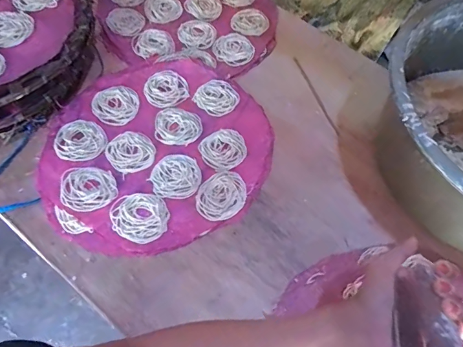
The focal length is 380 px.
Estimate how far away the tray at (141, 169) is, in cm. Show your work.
Edges: (38, 160), (271, 160)
Actual size ≈ 36.5 cm
Size in the image = 271 - 38 = 233 px
Distance from the camera = focal length * actual size / size in the image = 380 * 36.5 / 233 = 59.5 cm
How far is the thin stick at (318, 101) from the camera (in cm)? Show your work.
Edges: (294, 57), (338, 134)
Actual size ≈ 16.1 cm
Size in the image = sqrt((338 - 294)^2 + (134 - 57)^2) = 89 px
Distance from the camera = focal length * actual size / size in the image = 380 * 16.1 / 89 = 68.7 cm
